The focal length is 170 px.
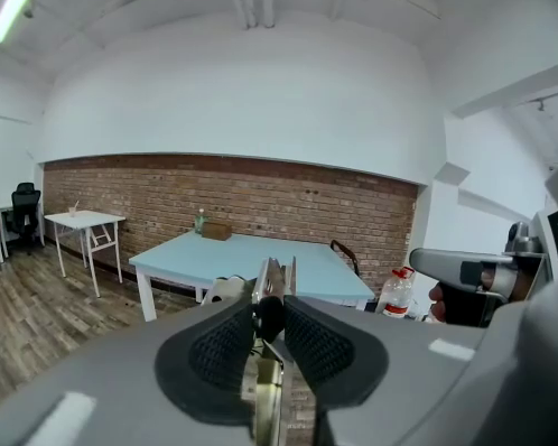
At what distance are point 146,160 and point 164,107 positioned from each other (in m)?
0.557

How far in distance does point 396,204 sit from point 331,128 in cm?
93.9

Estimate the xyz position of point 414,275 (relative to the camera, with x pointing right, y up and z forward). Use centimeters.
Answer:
(124.6, -48.9, 132.1)

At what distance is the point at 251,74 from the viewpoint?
1089 mm

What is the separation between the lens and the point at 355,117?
1176mm

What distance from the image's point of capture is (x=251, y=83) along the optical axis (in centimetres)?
110.5

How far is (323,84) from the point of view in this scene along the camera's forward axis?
1121 mm

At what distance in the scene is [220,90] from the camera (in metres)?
1.107

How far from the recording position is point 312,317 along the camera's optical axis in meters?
0.081

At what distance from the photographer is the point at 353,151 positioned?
122.7cm

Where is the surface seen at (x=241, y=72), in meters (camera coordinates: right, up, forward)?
(-0.293, 1.254, 1.082)

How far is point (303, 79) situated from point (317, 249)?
54.73 inches

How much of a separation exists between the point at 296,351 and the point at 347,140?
1.439 metres

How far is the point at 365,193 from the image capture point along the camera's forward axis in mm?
1420

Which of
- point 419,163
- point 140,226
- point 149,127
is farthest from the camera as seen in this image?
point 140,226

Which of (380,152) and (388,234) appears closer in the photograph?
(380,152)

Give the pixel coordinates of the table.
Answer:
(180, 253)

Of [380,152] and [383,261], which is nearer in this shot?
[380,152]
